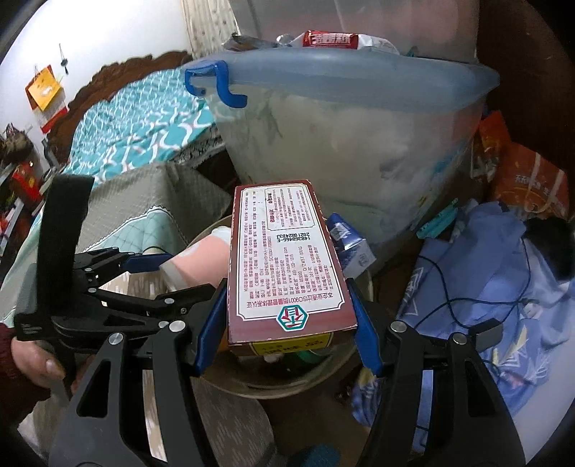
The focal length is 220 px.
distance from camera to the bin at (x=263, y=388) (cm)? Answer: 16.9 centimetres.
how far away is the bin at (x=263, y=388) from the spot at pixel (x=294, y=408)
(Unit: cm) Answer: 18.6 centimetres.
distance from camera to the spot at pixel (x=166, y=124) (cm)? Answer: 58.7 centimetres.
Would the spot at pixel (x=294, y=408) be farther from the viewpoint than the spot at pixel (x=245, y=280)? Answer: Yep.
